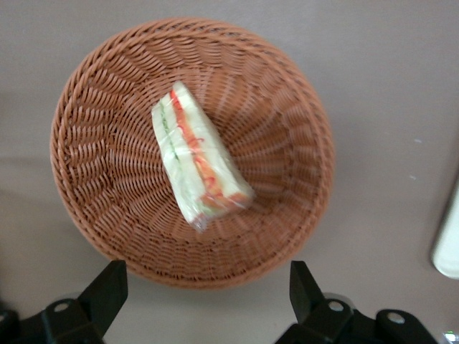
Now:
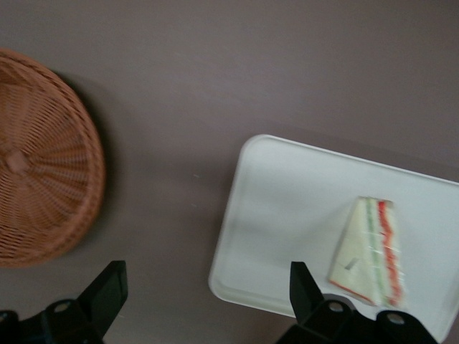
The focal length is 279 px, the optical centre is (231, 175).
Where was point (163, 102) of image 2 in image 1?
[377, 55]
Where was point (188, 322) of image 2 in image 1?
[399, 306]
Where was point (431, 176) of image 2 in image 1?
out of view
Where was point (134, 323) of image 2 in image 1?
hidden
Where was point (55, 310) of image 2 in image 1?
on the gripper
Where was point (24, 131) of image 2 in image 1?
hidden
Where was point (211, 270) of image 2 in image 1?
[431, 248]
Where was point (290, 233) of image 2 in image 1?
out of view
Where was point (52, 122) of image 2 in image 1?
[237, 111]
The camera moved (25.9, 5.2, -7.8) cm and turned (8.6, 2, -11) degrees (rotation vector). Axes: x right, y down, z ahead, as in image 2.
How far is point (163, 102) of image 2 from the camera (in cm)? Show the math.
Match in image 1: (377, 55)
Lens distortion: small
Without the rotation = (377, 55) rotated by (-8.6, -2, 11) degrees = (374, 130)
Shift in x = 374 - 163 = 211 px
Pixels from centre = 374 - 231 = 143 px
Depth = (focal length × move right - pixels from centre × move ahead) / shift = (279 × 25.9 - 143 × (-7.8)) / 211 = (7226.1 - (-1115.4)) / 211 = 8341.5 / 211 = 39.5 cm
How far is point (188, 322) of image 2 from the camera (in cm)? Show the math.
Match in image 1: (399, 306)
Lens distortion: small
Without the rotation = (399, 306) rotated by (-8.6, -2, 11) degrees = (367, 390)
Shift in x = 367 - 188 = 179 px
Pixels from centre = 367 - 231 = 136 px
Depth = (focal length × move right - pixels from centre × move ahead) / shift = (279 × 25.9 - 136 × (-7.8)) / 179 = (7226.1 - (-1060.8)) / 179 = 8286.9 / 179 = 46.3 cm
